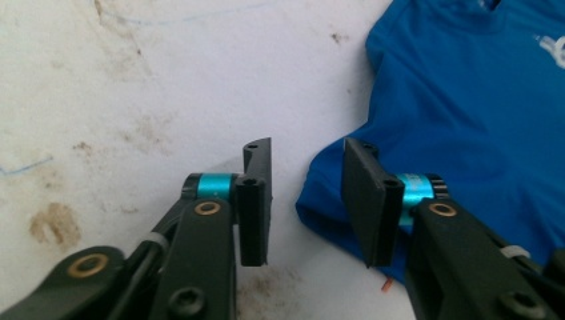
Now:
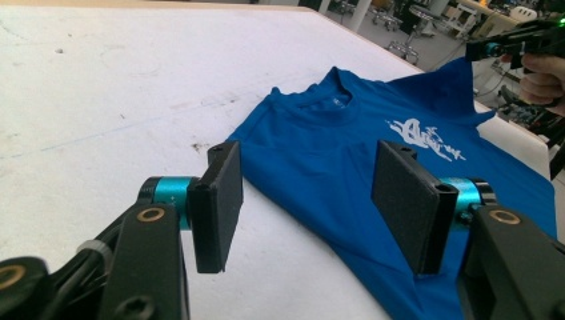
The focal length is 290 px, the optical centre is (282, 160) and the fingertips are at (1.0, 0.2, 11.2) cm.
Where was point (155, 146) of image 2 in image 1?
[294, 30]
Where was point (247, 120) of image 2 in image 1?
[387, 12]
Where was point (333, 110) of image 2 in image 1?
[479, 13]
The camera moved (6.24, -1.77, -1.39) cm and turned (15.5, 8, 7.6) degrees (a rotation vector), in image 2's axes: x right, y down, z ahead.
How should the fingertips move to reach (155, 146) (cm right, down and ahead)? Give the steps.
Same point in image 1: (294, 30)
Lens distortion: small
Without the rotation = (294, 30) rotated by (-15.5, -8, -7.6) degrees = (243, 117)
Shift in x = 243 - 155 = 88 px
Pixels from centre = 243 - 282 = -39 px
Depth = (focal length * move right - pixels from centre * move ahead) / shift = (290 * 6.24 - (-39) * (-1.39)) / 88 = (1809.6 - 54.21) / 88 = 1755.39 / 88 = 19.9 cm
Right of the camera = (x - centre x) * depth / focal length = (155 - 282) * 19.9 / 290 = -8.7 cm
Down from the camera = (y - centre y) * depth / focal length = (146 - 160) * 19.9 / 290 = -1.0 cm
From the fingertips = (right, down, depth) - fingertips = (-8.7, -1.0, 19.9) - (1.0, 0.2, 11.2) = (-9.7, -1.2, 8.7) cm
Would the fingertips close on that exact spot? no
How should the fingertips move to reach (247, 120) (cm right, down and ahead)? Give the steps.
Same point in image 1: (387, 12)
Lens distortion: small
Without the rotation = (387, 12) rotated by (-15.5, -8, -7.6) degrees = (323, 96)
Shift in x = 323 - 247 = 76 px
Pixels from centre = 323 - 282 = 41 px
Depth = (focal length * move right - pixels from centre * move ahead) / shift = (290 * 6.24 - 41 * (-1.39)) / 76 = (1809.6 - (-56.99)) / 76 = 1866.59 / 76 = 24.6 cm
Right of the camera = (x - centre x) * depth / focal length = (247 - 282) * 24.6 / 290 = -3.0 cm
Down from the camera = (y - centre y) * depth / focal length = (120 - 160) * 24.6 / 290 = -3.4 cm
From the fingertips = (right, down, depth) - fingertips = (-3.0, -3.4, 24.6) - (1.0, 0.2, 11.2) = (-4.0, -3.6, 13.4) cm
Would the fingertips close on that exact spot? no
